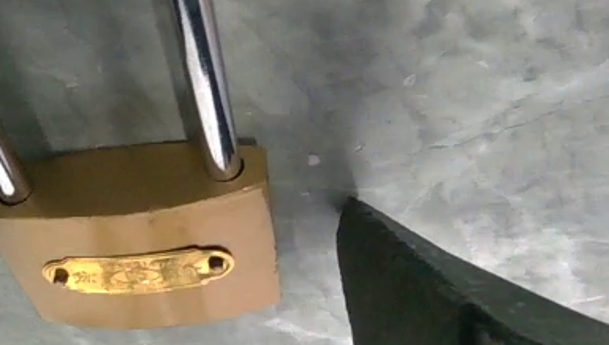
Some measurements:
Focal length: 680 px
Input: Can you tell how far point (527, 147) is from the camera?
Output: approximately 14.6 cm
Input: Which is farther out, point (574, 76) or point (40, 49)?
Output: point (574, 76)
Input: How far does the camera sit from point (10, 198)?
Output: approximately 12.2 cm
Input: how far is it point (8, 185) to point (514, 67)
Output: approximately 9.4 cm
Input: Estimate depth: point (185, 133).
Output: approximately 13.0 cm
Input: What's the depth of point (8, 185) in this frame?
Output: approximately 12.0 cm
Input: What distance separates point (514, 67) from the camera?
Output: approximately 12.8 cm
